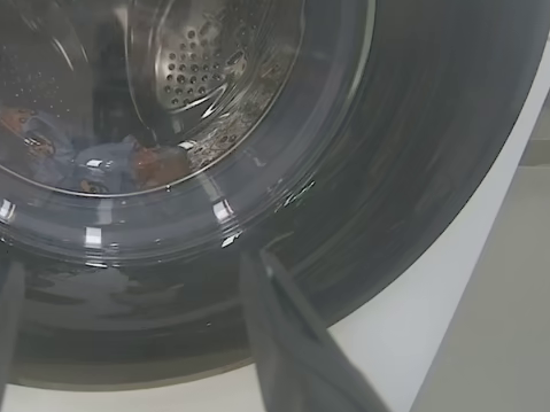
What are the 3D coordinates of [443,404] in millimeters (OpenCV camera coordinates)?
(224, 271, 825)

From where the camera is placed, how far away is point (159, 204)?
0.42m

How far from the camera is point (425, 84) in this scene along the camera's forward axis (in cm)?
38.4

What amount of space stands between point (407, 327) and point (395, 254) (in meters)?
0.12

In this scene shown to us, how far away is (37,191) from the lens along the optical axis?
0.39 m

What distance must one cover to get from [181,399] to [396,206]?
26.0 cm

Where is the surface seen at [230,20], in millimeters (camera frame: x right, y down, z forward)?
(-30, -125, 380)

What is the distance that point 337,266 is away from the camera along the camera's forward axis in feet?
1.41

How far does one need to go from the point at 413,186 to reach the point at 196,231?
15.4 cm

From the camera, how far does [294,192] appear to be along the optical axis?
0.42 metres

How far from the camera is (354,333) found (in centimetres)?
50.8

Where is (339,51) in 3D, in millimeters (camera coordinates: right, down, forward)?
(40, -101, 385)

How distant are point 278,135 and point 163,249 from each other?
4.70 inches

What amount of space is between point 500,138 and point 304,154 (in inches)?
4.91

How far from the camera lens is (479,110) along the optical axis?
388 mm

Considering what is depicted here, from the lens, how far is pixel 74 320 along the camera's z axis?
1.307 ft

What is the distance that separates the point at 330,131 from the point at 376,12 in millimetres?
83

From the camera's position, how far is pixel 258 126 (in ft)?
1.37
